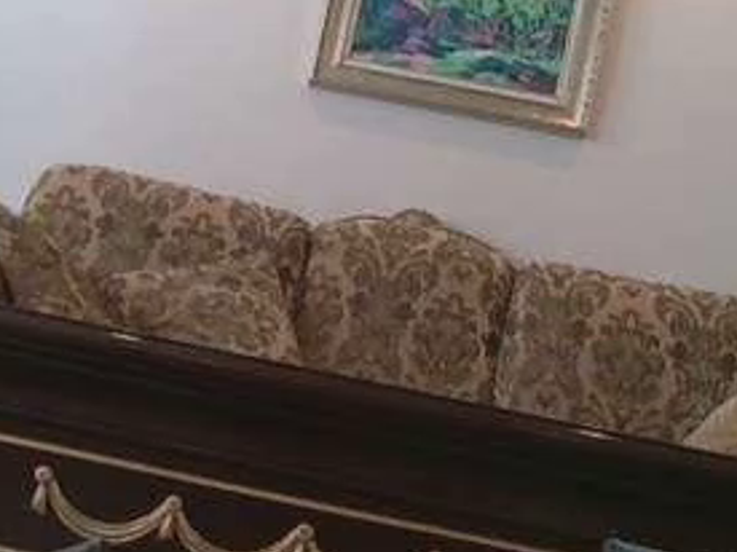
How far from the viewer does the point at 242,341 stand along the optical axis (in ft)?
7.83

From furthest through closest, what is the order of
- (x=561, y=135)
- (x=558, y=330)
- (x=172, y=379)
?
(x=561, y=135) > (x=558, y=330) > (x=172, y=379)

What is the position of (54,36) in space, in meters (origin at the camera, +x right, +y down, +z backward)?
(-0.926, -0.707, -3.072)

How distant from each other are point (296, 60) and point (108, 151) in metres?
0.60

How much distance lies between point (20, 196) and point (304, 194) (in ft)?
2.71

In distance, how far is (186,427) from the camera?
2.801 ft

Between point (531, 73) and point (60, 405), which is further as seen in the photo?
point (531, 73)

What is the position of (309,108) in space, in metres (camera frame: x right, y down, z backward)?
(-0.174, -0.481, -3.048)

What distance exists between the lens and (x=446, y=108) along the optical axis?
304.9 cm

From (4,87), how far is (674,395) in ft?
6.74

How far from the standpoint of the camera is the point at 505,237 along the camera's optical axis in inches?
118.24

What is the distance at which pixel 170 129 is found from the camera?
119.62 inches

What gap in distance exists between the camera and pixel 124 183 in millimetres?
2728

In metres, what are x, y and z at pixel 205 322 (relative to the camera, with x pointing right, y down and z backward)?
(-0.375, 0.108, -2.380)

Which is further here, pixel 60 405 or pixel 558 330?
pixel 558 330

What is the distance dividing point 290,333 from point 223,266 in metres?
0.24

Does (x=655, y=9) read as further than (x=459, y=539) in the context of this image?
Yes

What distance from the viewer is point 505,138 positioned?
304.0 centimetres

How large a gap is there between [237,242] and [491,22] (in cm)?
102.0

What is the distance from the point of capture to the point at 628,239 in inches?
118.19

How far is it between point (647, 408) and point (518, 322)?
37.4 cm

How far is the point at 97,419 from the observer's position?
2.807 ft

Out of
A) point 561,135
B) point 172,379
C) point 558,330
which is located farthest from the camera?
point 561,135
